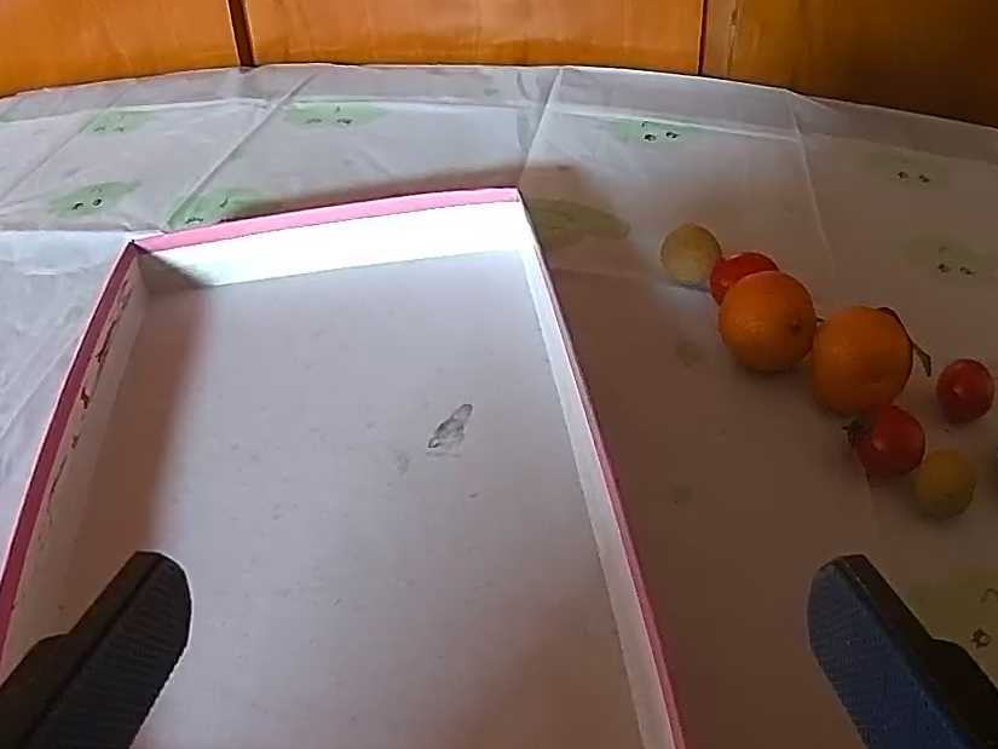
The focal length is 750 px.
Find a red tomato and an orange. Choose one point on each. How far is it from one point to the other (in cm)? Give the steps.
Red tomato: pixel (963, 392), depth ≈ 25.4 cm
Orange: pixel (768, 321), depth ≈ 26.7 cm
Offset across the image ≈ 8.8 cm
Depth offset = 26.7 - 25.4 = 1.3 cm
Straight-line distance = √(offset across the image² + depth offset²) = √(8.8² + 1.3²) = 8.9 cm
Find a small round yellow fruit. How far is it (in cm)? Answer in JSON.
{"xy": [687, 255], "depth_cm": 32.0}
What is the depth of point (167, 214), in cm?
38.7
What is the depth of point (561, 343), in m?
0.26
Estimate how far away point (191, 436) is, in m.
0.26
